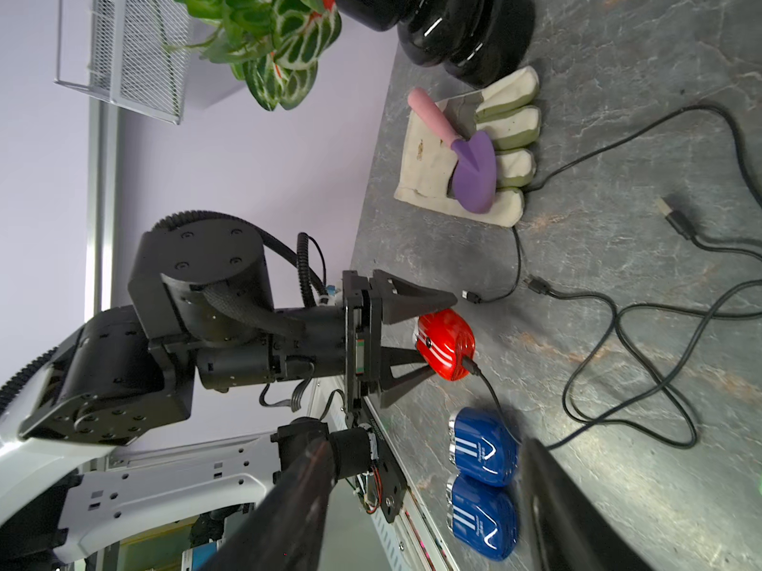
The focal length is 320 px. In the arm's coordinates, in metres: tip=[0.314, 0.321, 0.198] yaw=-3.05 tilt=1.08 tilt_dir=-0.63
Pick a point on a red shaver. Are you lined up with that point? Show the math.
Red shaver: at (448, 345)
Going straight down, the gripper lands at: (668, 395)
Offset right in the image ≈ -0.121 m
Offset up in the image ≈ 0.026 m
Image right, in the arm's axes = (cos(yaw), sin(yaw)) = (cos(-3.05), sin(-3.05)) = (-0.996, -0.091)
Image up, in the arm's axes = (-sin(yaw), cos(yaw)) = (0.091, -0.996)
Move = offset right * image right + offset up * image up = -0.121 * (-0.996, -0.091) + 0.026 * (0.091, -0.996) = (0.123, -0.015) m
New position = tip + move = (0.314, 0.321) + (0.123, -0.015) = (0.437, 0.306) m
Length of the move = sqrt(0.123^2 + (-0.015)^2) = 0.124 m
Lined up (within 0.02 m)? 0.124 >= 0.02, so no
